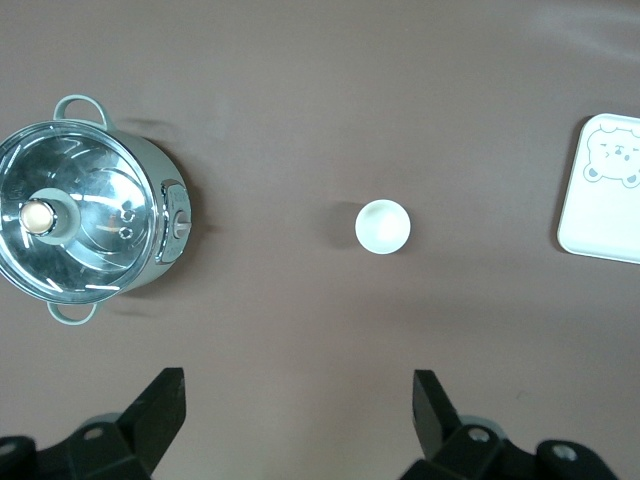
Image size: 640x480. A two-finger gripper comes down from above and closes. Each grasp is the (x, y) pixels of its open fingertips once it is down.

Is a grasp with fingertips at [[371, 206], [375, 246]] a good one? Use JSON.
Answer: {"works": false, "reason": "too_narrow"}

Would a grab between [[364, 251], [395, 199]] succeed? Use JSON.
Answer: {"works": true}

